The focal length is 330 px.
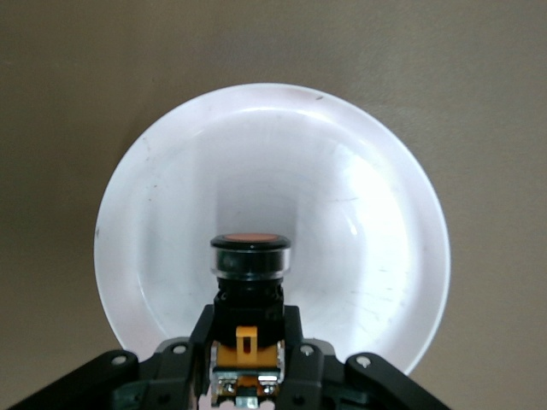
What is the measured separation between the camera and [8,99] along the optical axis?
0.627 feet

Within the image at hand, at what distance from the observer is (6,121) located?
19.3cm

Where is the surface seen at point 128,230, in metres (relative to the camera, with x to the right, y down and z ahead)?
(-0.083, 0.013, 0.186)

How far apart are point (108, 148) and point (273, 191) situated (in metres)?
0.099

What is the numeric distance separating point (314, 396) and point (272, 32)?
0.549ft

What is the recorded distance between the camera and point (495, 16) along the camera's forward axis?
0.163 metres

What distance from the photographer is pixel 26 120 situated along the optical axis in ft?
0.629

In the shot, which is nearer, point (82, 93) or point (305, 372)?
point (305, 372)

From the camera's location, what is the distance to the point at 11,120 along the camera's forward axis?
0.631 feet

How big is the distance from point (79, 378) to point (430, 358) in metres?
0.177

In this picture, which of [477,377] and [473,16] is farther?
[477,377]

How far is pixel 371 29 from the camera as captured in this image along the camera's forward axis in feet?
0.555

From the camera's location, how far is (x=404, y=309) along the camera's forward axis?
0.180 metres

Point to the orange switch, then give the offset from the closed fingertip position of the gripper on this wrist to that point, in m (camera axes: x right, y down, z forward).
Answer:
(249, 281), offset (0.000, -0.029, -0.030)

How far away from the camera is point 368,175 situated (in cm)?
17.4

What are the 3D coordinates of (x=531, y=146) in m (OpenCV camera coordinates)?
(0.132, -0.031, 0.169)

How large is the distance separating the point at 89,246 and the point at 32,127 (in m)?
0.077
